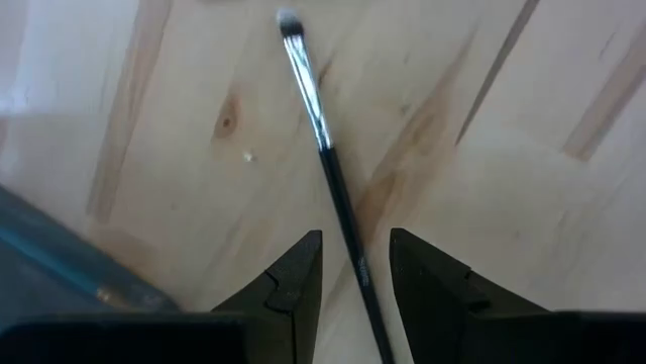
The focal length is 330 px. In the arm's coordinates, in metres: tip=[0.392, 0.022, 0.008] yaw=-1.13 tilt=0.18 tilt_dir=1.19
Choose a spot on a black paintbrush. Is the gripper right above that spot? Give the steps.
Black paintbrush: at (325, 157)
Spot straight below the gripper: (357, 225)
Gap right in the picture ≈ -0.013 m
Gap up in the picture ≈ 0.026 m
Picture right, in the arm's axes = (cos(yaw), sin(yaw)) = (cos(-1.13), sin(-1.13)) = (0.427, -0.904)
Picture up, in the arm's axes = (-sin(yaw), cos(yaw)) = (0.904, 0.427)
Move = gap right × picture right + gap up × picture up = -0.013 × (0.427, -0.904) + 0.026 × (0.904, 0.427) = (0.018, 0.023) m
Target = tip + move = (0.392, 0.022) + (0.018, 0.023) = (0.410, 0.045) m
Length of the move = √(0.018² + 0.023²) = 0.029 m
Lined up (within 0.02 m)? 0.029 ≥ 0.02, so no
